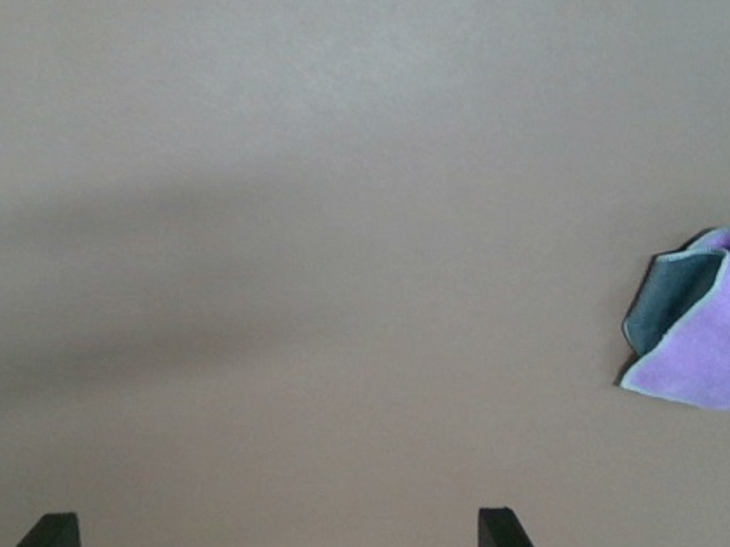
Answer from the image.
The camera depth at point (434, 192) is fifty-three centimetres.
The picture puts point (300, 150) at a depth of fifty-one centimetres.
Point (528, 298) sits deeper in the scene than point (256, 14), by nine centimetres.
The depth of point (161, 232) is fifty centimetres.
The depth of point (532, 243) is fifty-five centimetres.
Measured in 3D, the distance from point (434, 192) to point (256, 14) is nineteen centimetres.
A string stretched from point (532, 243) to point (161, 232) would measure twenty-nine centimetres.
